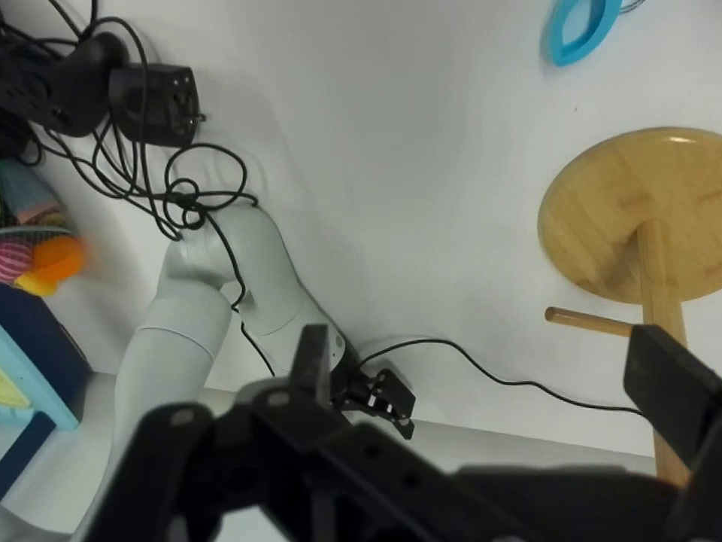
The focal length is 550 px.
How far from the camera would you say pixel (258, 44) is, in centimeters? 42.4 centimeters.
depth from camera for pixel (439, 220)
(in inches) 19.2 inches.
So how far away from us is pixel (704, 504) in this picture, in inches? 3.0 inches.
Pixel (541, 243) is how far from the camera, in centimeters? 47.1 centimeters.
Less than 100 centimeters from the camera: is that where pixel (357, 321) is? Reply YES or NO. YES.
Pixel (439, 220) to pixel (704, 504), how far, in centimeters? 41.8 centimeters.
